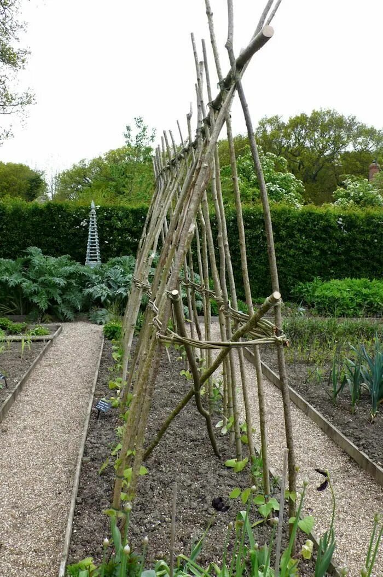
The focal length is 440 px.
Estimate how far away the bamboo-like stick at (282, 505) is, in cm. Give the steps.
Opposite edges: (286, 448), (276, 576)
True size: about 33.8 cm
Size in the image = sqrt((286 - 276)^2 + (576 - 448)^2) = 128 px
Depth = focal length * true size / size in the image = 440 * 33.8 / 128 = 116.2 cm
